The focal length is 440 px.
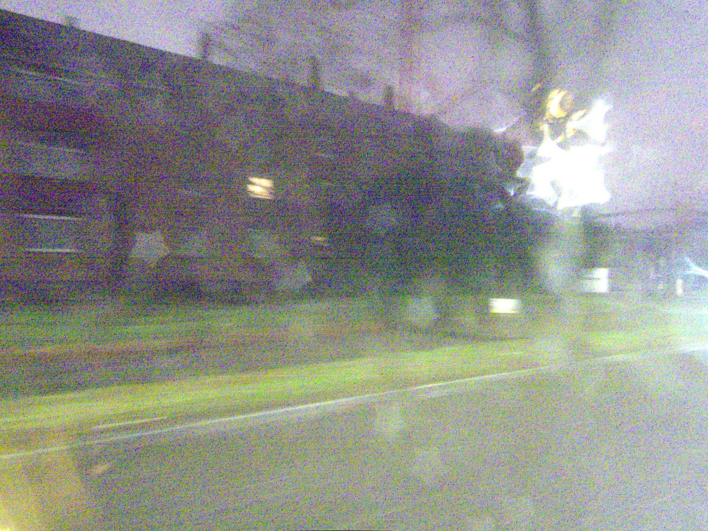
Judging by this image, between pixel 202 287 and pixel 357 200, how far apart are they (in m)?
9.95

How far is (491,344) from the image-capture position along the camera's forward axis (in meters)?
8.02

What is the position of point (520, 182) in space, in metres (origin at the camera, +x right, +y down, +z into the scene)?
(5.90, -2.83, 15.65)

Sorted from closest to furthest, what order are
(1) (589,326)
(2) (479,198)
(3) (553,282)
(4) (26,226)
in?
(3) (553,282)
(1) (589,326)
(2) (479,198)
(4) (26,226)

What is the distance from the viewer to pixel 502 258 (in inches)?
598

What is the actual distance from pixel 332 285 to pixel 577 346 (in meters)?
8.79

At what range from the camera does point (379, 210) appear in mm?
15785

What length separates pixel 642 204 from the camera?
36123 millimetres

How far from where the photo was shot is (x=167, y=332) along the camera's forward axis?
806 centimetres

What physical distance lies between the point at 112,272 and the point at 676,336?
1985cm

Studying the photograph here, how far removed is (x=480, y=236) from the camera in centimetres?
1439

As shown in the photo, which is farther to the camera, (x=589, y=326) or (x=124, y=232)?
(x=124, y=232)

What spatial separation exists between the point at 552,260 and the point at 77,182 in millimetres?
17518

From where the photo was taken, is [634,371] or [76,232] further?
[76,232]

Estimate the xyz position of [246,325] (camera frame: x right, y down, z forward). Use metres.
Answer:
(-2.20, 1.17, 8.86)

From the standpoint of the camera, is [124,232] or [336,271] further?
[124,232]

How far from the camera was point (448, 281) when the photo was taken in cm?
1452

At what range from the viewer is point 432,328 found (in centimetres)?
1068

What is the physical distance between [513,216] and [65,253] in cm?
1784

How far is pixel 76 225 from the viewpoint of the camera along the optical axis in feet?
59.3

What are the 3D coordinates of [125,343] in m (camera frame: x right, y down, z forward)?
(-3.97, 1.30, 7.46)

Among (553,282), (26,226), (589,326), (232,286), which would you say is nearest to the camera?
(553,282)

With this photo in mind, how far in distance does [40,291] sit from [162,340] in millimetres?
13501
